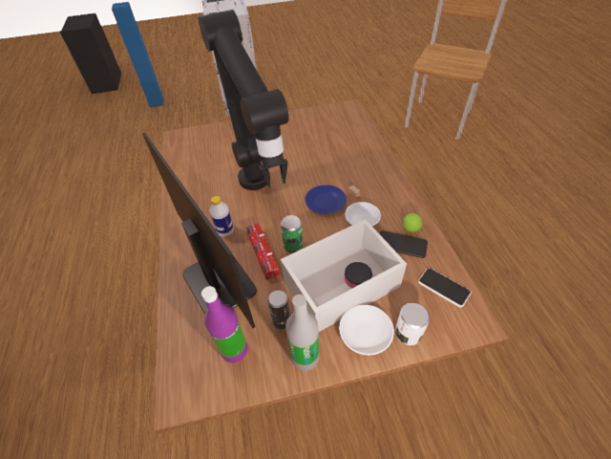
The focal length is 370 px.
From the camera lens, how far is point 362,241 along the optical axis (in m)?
1.231

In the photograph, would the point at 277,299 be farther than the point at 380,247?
No

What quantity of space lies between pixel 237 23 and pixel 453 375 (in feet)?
5.210

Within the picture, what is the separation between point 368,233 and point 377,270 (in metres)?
0.121

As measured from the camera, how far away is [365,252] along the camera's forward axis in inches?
48.51

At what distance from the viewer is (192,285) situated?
1.169 meters

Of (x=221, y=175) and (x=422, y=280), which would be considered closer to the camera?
(x=422, y=280)

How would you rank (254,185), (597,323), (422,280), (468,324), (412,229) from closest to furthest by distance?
(468,324) → (422,280) → (412,229) → (254,185) → (597,323)

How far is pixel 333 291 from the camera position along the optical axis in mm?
1142

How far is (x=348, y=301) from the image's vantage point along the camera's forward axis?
3.369ft

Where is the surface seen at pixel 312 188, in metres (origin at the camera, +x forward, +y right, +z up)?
(1.425, 0.027, 0.155)

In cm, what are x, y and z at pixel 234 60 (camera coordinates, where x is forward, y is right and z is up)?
(104.3, -19.9, 47.1)

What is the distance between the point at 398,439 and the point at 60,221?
2.257 metres

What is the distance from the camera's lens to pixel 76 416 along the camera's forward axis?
5.165ft

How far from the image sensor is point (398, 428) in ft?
4.899

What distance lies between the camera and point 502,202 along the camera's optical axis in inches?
89.69

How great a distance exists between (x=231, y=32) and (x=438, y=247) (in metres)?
0.923

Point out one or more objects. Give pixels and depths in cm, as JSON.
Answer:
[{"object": "bottle", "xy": [221, 217], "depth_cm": 123.6}, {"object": "phone", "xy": [445, 287], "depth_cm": 112.9}, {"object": "bowl", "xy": [367, 330], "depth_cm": 105.3}, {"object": "plate", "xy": [326, 199], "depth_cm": 140.1}]
